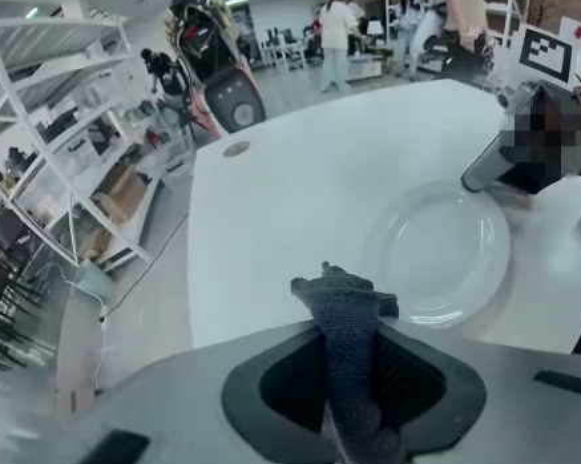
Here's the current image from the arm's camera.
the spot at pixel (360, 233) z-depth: 0.208 m.
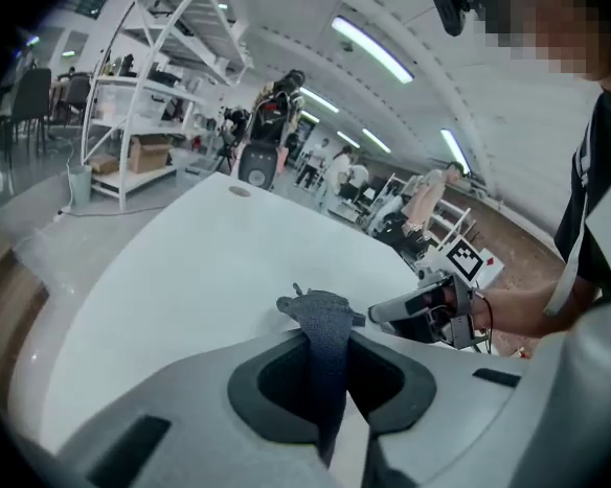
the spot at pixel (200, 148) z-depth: 2.756 m.
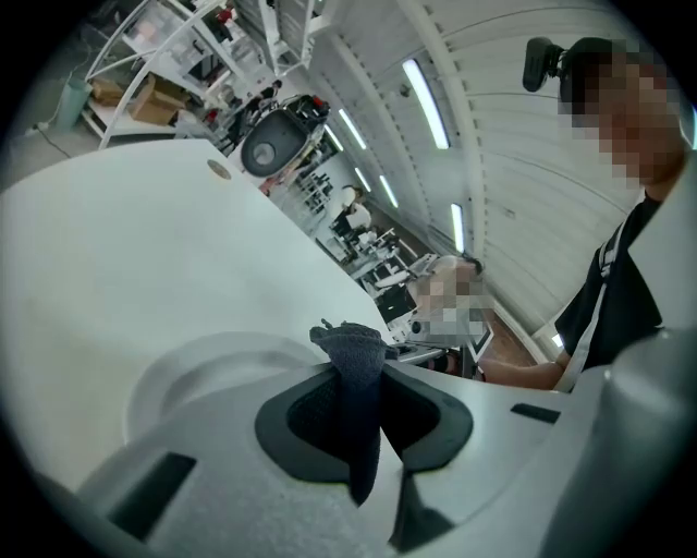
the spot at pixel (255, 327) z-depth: 0.153 m.
